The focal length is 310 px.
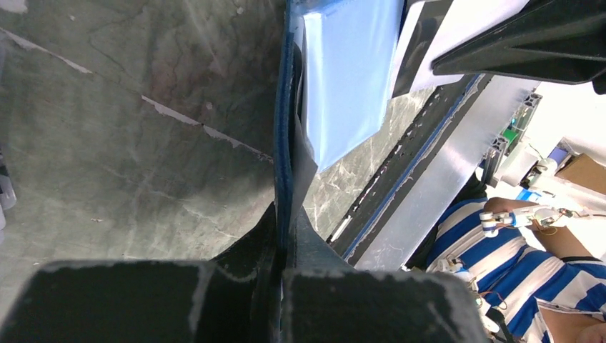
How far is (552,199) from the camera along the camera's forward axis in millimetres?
935

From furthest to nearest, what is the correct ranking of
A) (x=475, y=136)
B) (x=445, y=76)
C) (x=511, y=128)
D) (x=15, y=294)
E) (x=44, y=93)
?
(x=511, y=128), (x=475, y=136), (x=445, y=76), (x=15, y=294), (x=44, y=93)

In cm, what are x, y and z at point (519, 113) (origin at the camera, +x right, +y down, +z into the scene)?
(51.5, -14.3, 72.4)

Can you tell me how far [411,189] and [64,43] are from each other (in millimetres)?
374

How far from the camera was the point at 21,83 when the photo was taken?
7.7 centimetres

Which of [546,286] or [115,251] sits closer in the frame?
[115,251]

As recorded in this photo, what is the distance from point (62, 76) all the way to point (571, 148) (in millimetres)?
2653

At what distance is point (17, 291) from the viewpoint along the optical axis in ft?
0.351

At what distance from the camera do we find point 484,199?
108.4 centimetres

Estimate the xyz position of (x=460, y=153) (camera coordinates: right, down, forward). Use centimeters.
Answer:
(25.9, -3.2, 50.1)

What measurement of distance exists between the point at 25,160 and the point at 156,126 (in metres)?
0.038

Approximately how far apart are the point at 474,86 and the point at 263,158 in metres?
0.283

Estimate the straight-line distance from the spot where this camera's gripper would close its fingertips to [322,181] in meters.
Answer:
0.076

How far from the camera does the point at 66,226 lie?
0.349 feet

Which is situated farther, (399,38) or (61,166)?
(399,38)

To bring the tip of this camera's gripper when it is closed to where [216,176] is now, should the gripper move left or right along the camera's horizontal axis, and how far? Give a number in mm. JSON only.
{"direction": "left", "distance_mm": 34}

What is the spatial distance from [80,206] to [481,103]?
0.446 meters

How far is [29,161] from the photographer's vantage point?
0.088m

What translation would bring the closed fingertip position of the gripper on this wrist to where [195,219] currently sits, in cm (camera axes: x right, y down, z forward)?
(-4.6, 0.5, 0.1)

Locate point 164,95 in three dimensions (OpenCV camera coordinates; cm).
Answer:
(-4.7, -2.7, 10.5)

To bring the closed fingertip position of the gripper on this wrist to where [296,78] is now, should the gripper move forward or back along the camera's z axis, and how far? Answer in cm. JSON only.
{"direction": "back", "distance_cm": 2.3}

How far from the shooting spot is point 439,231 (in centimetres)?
105.5

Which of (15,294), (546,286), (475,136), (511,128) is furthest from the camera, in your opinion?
(546,286)

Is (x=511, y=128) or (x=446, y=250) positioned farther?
(x=446, y=250)

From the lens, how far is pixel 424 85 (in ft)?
0.657

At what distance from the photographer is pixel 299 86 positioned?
5.05 inches

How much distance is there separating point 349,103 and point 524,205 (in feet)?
3.498
